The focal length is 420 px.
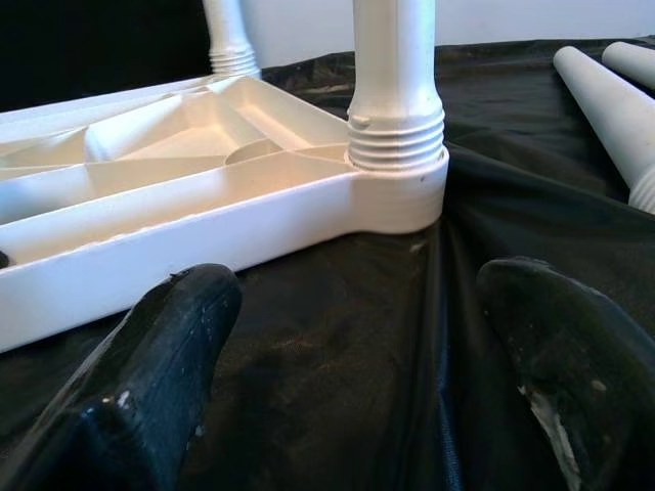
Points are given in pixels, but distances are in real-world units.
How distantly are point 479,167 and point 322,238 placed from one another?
8.3 centimetres

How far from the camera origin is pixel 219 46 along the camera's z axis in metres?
0.55

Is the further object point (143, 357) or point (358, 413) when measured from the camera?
point (358, 413)

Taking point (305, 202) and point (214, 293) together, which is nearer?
point (214, 293)

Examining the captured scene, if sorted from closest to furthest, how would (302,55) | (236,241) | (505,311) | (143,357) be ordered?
(143,357), (505,311), (236,241), (302,55)

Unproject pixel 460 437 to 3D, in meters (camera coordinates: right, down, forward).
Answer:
(0.033, 0.049, 0.103)

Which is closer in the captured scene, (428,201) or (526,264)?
(526,264)

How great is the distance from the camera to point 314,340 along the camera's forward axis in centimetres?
14.1

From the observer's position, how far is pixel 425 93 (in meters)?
0.17

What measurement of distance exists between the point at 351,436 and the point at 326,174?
0.13 metres

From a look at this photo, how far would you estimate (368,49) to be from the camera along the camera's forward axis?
0.17m

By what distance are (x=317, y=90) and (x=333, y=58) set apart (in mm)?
68

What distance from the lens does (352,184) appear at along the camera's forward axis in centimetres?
18.8

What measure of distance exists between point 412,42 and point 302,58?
0.43 m

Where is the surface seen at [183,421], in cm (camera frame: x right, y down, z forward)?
(-2.4, 3.0, 6.9)

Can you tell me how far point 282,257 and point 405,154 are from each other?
0.07 metres

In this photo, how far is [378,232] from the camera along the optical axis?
0.658 feet

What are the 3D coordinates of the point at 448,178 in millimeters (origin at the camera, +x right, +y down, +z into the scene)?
(61, -30, 208)

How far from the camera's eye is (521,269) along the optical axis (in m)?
0.09

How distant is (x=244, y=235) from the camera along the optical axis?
0.569 feet

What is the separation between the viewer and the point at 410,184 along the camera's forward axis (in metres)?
0.18

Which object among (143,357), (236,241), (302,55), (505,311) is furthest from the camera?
(302,55)

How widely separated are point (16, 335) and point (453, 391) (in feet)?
0.50
